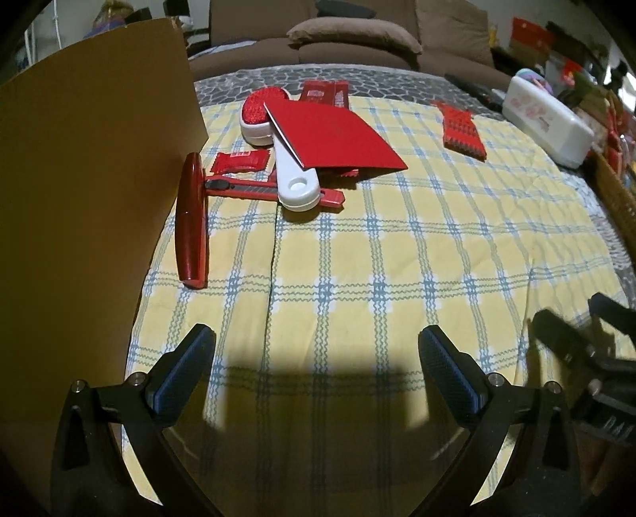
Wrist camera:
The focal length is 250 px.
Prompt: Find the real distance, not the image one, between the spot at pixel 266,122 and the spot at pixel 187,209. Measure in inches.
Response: around 4.1 inches

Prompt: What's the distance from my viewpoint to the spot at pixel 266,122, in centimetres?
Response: around 18.4 centimetres

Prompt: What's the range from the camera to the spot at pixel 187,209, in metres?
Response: around 0.140 metres

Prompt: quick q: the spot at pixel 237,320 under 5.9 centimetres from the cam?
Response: no

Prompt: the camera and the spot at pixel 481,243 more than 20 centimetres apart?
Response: no

